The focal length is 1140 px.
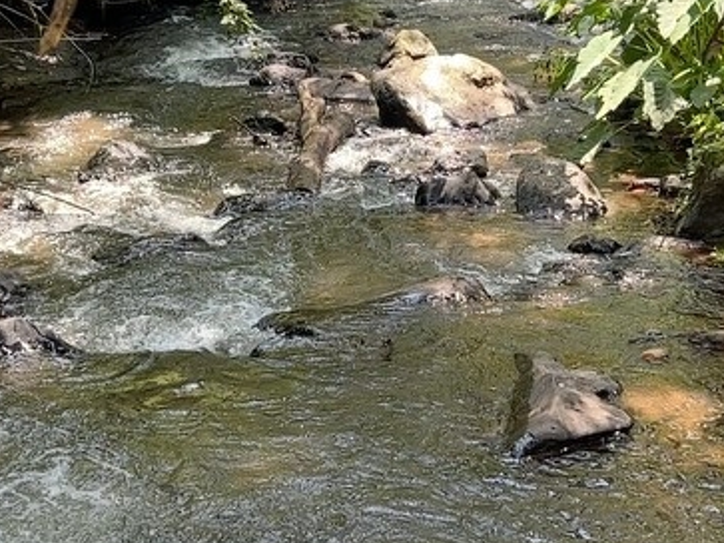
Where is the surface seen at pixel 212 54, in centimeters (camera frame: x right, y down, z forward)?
(-222, -321, 1712)

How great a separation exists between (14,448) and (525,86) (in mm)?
9878

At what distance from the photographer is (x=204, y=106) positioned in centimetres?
1439

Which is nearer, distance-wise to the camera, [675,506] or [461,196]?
[675,506]

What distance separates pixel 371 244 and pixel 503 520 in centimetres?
436

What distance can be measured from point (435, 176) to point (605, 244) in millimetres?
2530

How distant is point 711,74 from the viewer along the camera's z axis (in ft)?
33.5

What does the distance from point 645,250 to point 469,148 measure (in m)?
3.59

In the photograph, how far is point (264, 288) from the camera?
8.63 metres

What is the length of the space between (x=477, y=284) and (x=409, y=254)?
1045mm

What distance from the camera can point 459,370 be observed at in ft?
23.3

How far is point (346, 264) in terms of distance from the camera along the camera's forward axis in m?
9.13

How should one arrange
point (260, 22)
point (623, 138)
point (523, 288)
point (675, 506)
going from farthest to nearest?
point (260, 22), point (623, 138), point (523, 288), point (675, 506)

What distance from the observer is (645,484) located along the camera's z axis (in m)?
5.75

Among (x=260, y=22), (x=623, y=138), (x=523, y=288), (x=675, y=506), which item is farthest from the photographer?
(x=260, y=22)

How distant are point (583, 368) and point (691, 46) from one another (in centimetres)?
472

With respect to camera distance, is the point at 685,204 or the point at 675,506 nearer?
the point at 675,506

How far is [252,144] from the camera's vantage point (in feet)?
41.6

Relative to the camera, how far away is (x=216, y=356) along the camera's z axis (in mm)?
7509

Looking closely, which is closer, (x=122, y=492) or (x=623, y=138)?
(x=122, y=492)

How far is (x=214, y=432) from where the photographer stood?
21.2 feet

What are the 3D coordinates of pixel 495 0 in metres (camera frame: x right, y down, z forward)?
(2.45, -4.95, 21.08)

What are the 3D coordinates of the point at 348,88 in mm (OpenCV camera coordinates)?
(-177, -2320, 14626)
